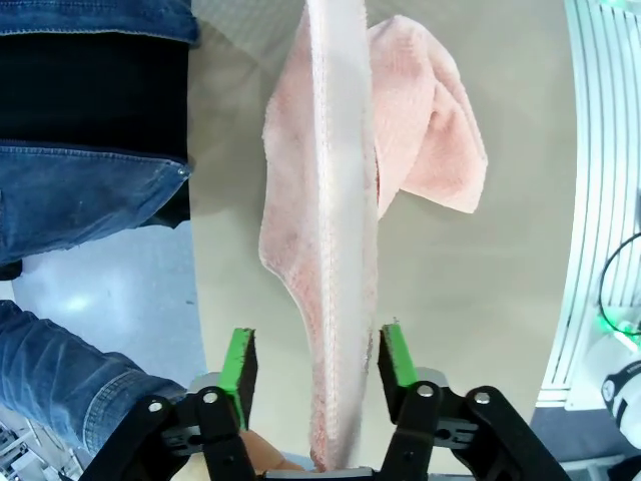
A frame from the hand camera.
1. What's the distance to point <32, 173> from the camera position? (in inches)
11.5
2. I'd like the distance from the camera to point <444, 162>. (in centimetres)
44.0
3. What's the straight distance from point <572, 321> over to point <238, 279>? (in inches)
24.9
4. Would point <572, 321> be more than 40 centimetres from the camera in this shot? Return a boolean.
True
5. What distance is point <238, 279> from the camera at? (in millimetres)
590
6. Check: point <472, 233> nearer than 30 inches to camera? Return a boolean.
True
